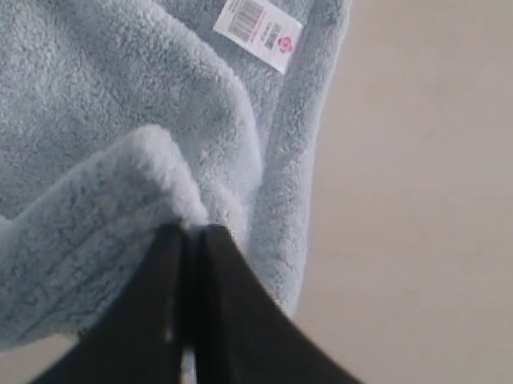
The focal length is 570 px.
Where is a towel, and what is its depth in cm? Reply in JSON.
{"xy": [1, 71], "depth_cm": 29.9}
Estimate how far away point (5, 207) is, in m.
0.285
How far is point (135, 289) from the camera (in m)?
0.089
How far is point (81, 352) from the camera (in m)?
0.072
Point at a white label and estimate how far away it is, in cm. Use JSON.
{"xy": [258, 28], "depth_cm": 31.8}
